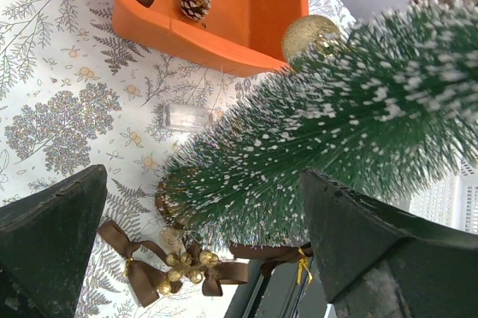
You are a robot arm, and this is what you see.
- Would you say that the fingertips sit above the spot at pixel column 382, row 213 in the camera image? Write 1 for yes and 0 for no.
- 1
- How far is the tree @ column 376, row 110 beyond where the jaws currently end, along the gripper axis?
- around 1.3 cm
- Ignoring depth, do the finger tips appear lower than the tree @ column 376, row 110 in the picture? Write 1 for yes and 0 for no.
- 1
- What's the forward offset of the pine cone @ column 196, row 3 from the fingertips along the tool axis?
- around 34.6 cm
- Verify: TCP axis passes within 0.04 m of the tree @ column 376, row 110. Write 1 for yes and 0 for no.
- 0
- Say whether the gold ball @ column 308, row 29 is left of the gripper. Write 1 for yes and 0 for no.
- 0
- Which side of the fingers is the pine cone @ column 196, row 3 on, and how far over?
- 1.3 cm left
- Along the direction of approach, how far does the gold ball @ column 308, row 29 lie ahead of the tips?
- around 10.4 cm
